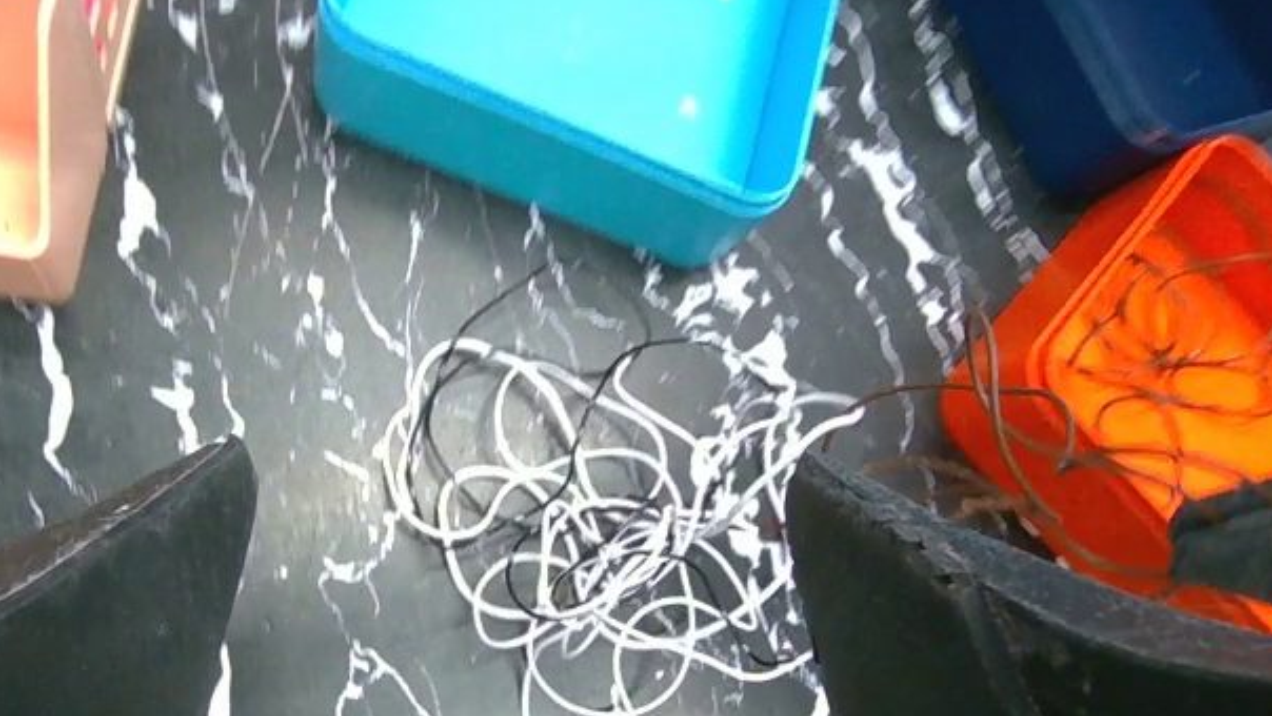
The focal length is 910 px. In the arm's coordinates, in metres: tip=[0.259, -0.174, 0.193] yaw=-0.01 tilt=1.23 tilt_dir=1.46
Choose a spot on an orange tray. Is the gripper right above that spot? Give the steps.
Orange tray: pixel (1209, 207)
Where the gripper would land: (380, 577)
Error right in the picture ~ 0.375 m
Error up in the picture ~ 0.177 m
Picture right, in the arm's axes = (cos(yaw), sin(yaw)) = (cos(-0.01), sin(-0.01)) = (1.000, -0.010)
Picture up, in the arm's axes = (-sin(yaw), cos(yaw)) = (0.010, 1.000)
Move = error right * picture right + error up * picture up = 0.375 * (1.000, -0.010) + 0.177 * (0.010, 1.000) = (0.377, 0.173) m
Goal = tip + move = (0.259, -0.174) + (0.377, 0.173) = (0.636, -0.001) m
Distance to move = sqrt(0.377**2 + 0.173**2) = 0.415 m
Lined up (within 0.02 m)? 0.415 >= 0.02, so no
